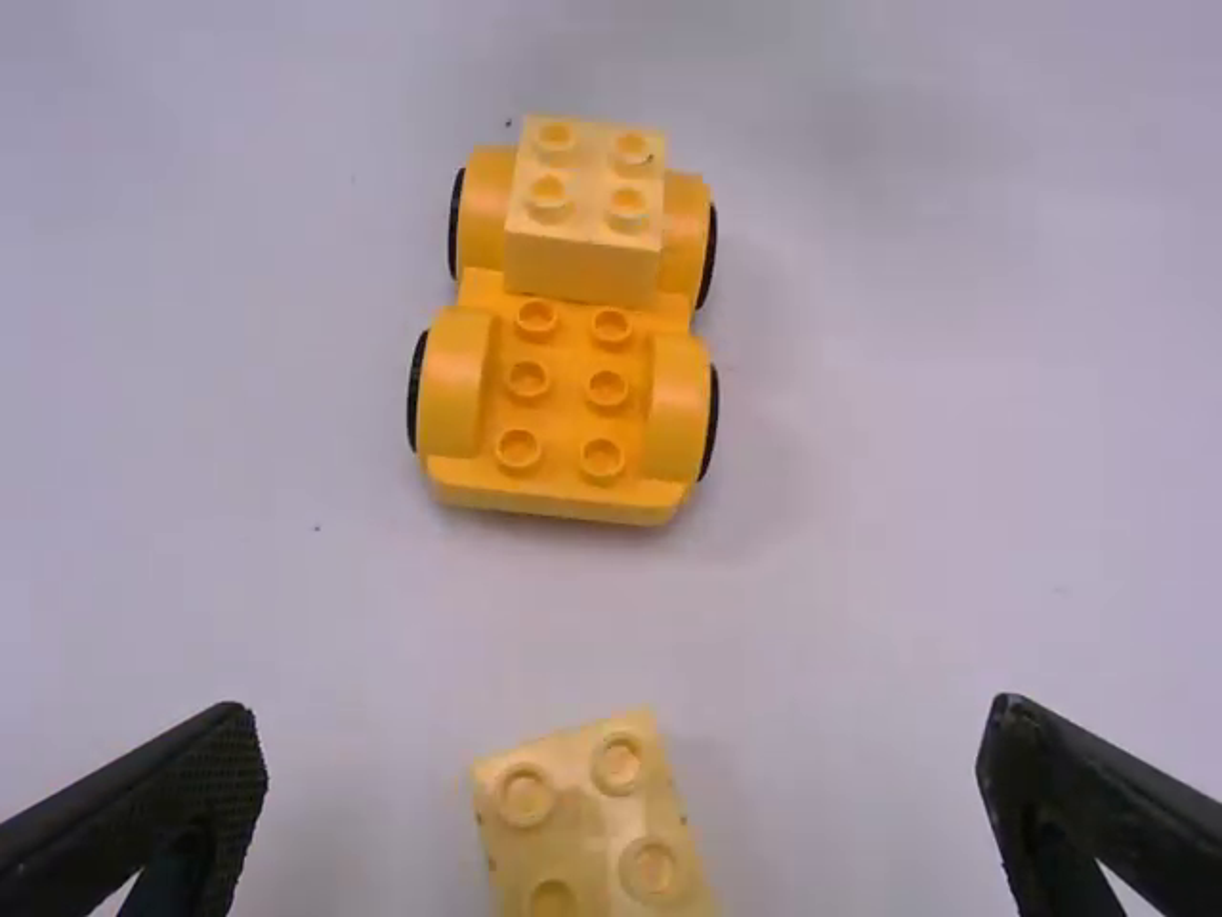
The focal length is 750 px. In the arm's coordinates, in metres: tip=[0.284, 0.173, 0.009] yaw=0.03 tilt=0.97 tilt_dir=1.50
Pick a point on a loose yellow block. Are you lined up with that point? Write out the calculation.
Loose yellow block: pixel (589, 824)
Going straight down, the gripper lands at: (594, 771)
Gap right in the image ≈ 0.000 m
Gap up in the image ≈ -0.008 m
Image right, in the arm's axes = (cos(yaw), sin(yaw)) = (cos(0.03), sin(0.03)) = (1.000, 0.030)
Image up, in the arm's axes = (-sin(yaw), cos(yaw)) = (-0.030, 1.000)
Move = gap right × image right + gap up × image up = 0.000 × (1.000, 0.030) + (-0.008) × (-0.030, 1.000) = (0.000, -0.008) m
Target = tip + move = (0.284, 0.173) + (0.000, -0.008) = (0.284, 0.165) m
Length of the move = √(0.000² + (-0.008)²) = 0.008 m
Lined up (within 0.02 m)? 0.008 < 0.02, so yes
